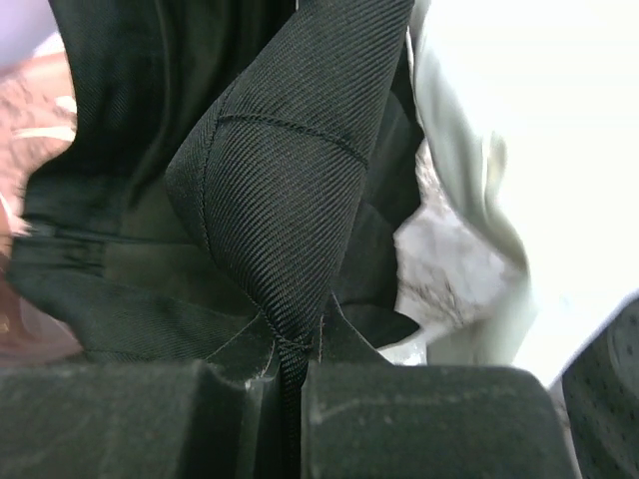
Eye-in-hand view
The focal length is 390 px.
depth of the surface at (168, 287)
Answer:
approx. 167 millimetres
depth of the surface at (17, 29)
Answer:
approx. 681 millimetres
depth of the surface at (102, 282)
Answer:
approx. 157 millimetres
